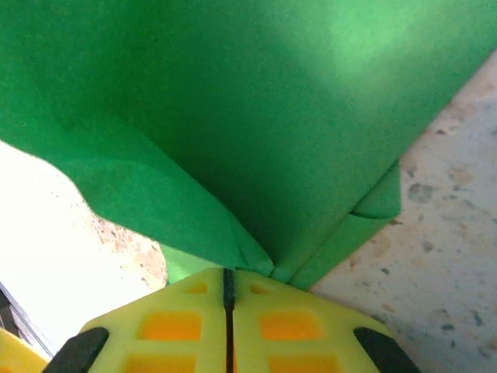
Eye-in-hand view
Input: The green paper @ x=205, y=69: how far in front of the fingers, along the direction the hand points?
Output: ~0.5 centimetres
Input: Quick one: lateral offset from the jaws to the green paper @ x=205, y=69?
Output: left by 0.5 centimetres
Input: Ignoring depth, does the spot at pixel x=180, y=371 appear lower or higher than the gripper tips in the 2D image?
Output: lower
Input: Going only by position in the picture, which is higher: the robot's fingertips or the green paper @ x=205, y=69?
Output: the green paper @ x=205, y=69
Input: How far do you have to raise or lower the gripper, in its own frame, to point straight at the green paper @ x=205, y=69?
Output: up by 5.4 centimetres
